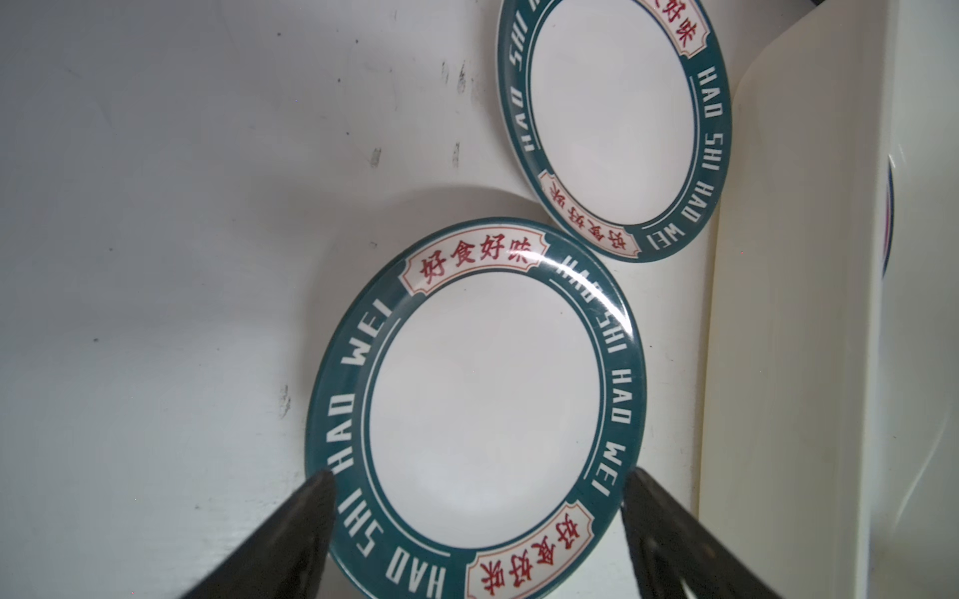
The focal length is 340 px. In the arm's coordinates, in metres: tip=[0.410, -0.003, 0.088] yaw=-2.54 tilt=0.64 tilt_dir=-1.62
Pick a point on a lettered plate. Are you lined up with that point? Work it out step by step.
Lettered plate: pixel (477, 406)
Going straight down, the gripper lands at: (412, 414)
Error right in the picture ≈ 0.034 m
Error up in the picture ≈ -0.002 m
Picture right, in the arm's axes = (cos(yaw), sin(yaw)) = (cos(-2.54), sin(-2.54)) = (-0.824, -0.566)
Picture up, in the arm's axes = (-sin(yaw), cos(yaw)) = (0.566, -0.824)
Move = error right × picture right + error up × picture up = 0.034 × (-0.824, -0.566) + (-0.002) × (0.566, -0.824) = (-0.029, -0.018) m
New position = tip + move = (0.410, -0.003) + (-0.029, -0.018) = (0.381, -0.021) m
Distance to move = √((-0.029)² + (-0.018)²) = 0.034 m
Lined up (within 0.02 m)? 0.034 ≥ 0.02, so no
